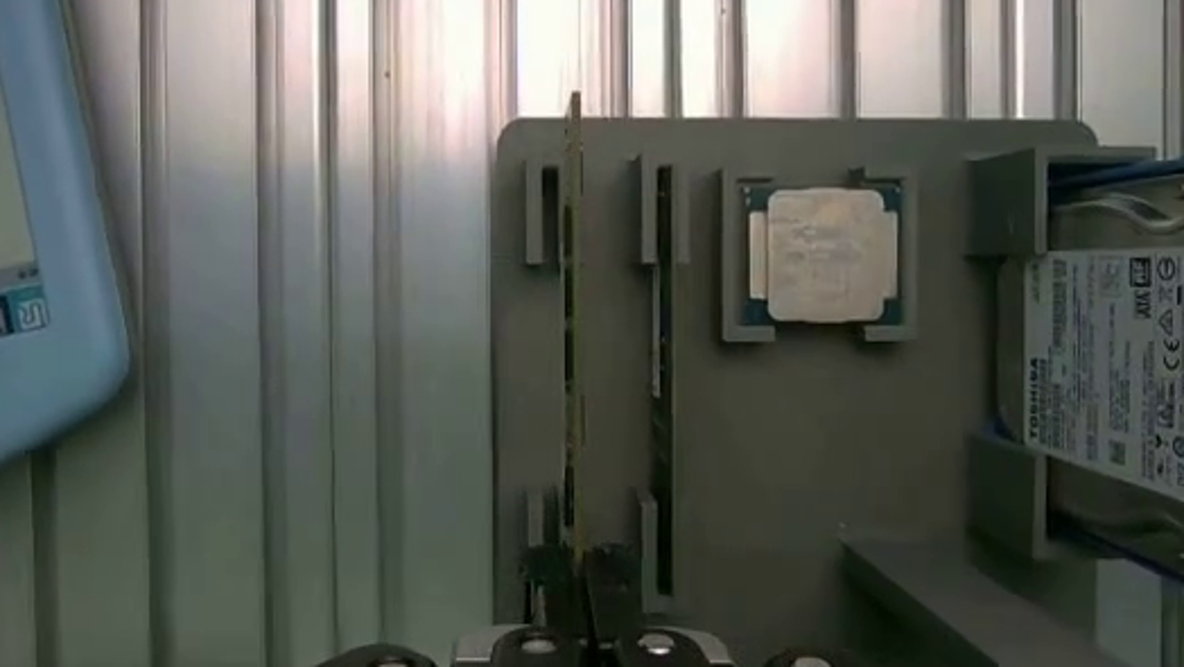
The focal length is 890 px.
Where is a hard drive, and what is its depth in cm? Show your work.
Position in the image: (1124, 335)
Edges: (1124, 168), (1124, 555)
Apparent span = 555 − 168 = 387 px
Real span ≈ 10.5 cm
Depth = focal length × real span ÷ apparent span = 890 × 10.5 ÷ 387 = 24.1 cm
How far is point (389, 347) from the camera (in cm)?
30.7
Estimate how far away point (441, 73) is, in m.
0.307
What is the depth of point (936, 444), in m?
0.302
